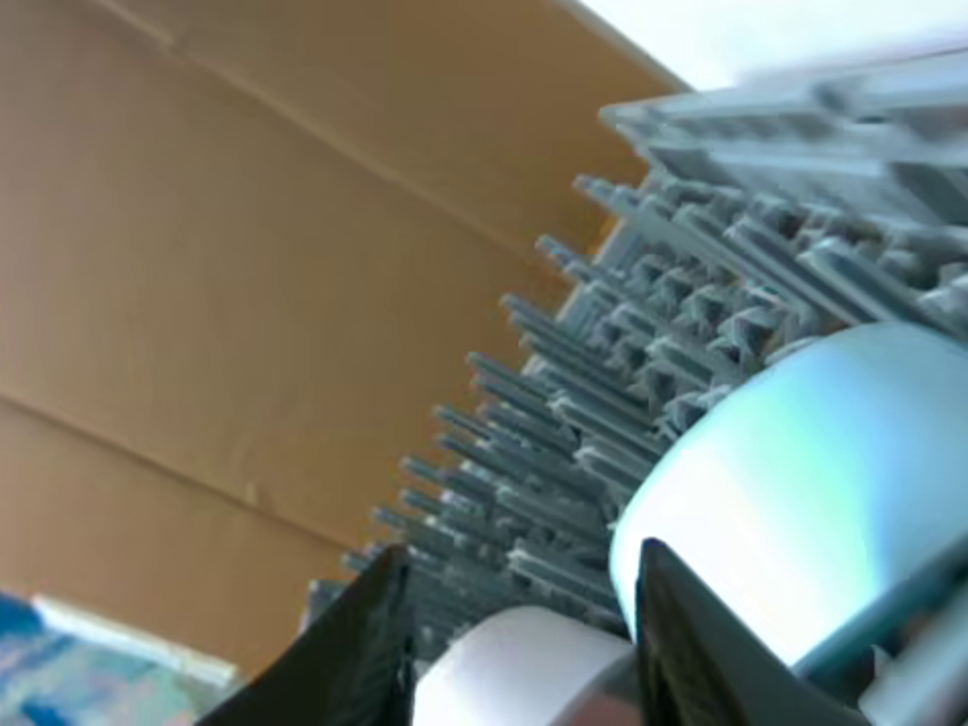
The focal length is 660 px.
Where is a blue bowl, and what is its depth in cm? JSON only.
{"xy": [844, 505], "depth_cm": 11.1}
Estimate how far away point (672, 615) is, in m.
0.073
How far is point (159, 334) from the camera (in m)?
0.655
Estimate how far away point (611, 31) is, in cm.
61.2
